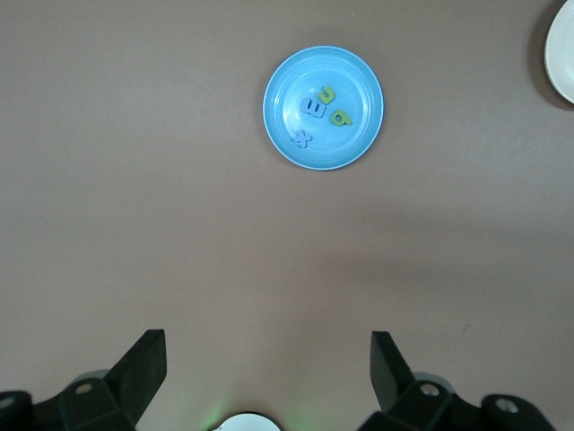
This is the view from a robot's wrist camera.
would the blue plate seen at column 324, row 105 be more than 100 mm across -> Yes
